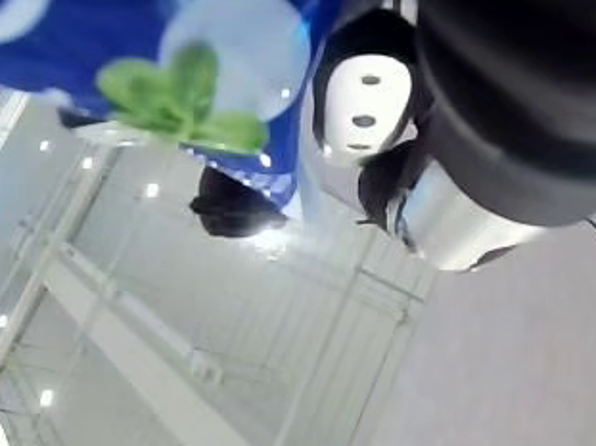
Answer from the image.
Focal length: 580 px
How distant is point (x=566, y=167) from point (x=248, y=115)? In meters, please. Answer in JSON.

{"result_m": 0.048}

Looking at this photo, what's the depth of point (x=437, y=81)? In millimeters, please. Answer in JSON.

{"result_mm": 76}

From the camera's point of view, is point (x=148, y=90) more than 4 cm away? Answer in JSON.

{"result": true}

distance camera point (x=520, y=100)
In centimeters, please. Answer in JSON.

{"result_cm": 7.1}

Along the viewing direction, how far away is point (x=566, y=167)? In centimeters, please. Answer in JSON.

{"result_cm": 7.6}

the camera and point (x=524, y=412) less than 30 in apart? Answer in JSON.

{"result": false}

